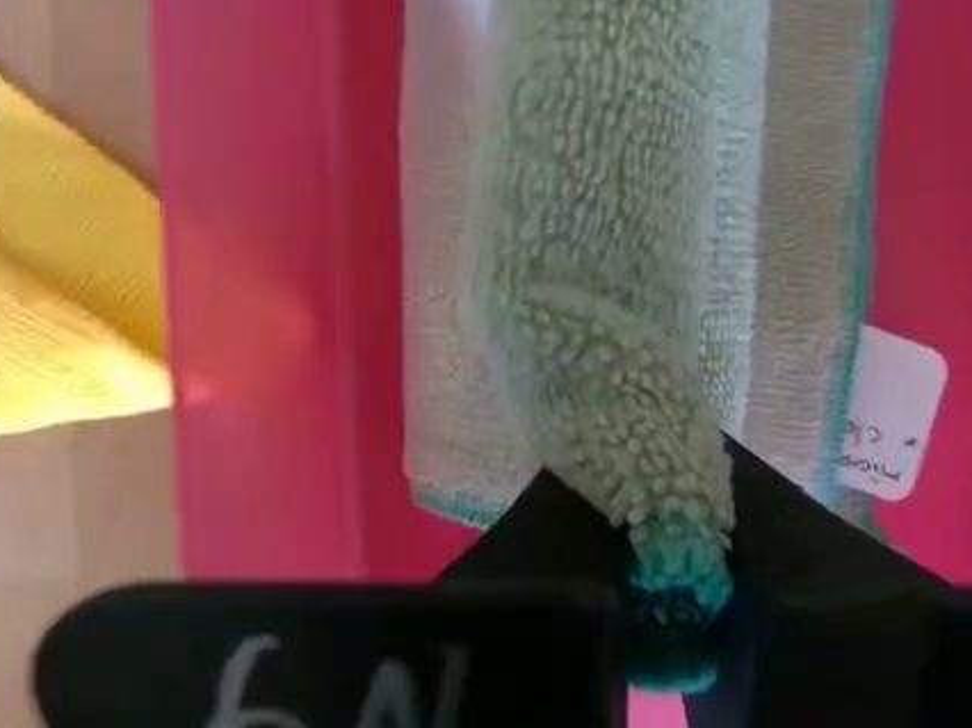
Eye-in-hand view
How broad is the white label located at (900, 382)? In millimetres, please.
Answer:
About 19 millimetres.
